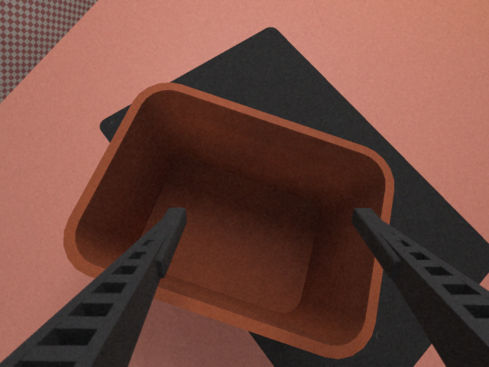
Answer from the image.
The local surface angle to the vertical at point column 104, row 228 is 0 deg.
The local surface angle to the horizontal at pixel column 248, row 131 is 90 deg.
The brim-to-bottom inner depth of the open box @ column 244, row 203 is 123 mm.
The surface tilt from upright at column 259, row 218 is 90 deg.
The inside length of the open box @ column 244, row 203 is 172 mm.
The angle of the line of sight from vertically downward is 19 deg.
